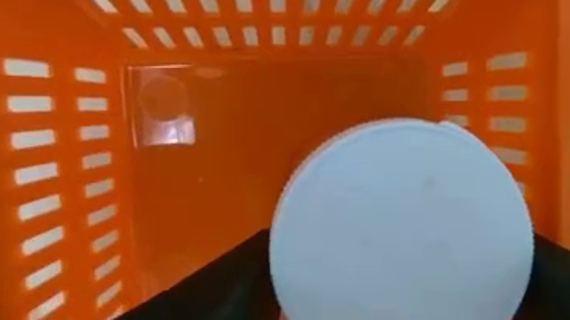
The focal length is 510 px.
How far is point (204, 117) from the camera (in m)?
0.143
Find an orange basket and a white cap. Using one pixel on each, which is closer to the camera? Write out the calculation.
Orange basket: at (155, 63), depth ≈ 13.8 cm
White cap: at (401, 230), depth ≈ 7.5 cm
Comparison: 7.5 < 13.8
Closer: white cap
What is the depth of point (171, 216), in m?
0.145
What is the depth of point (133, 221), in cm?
14.3
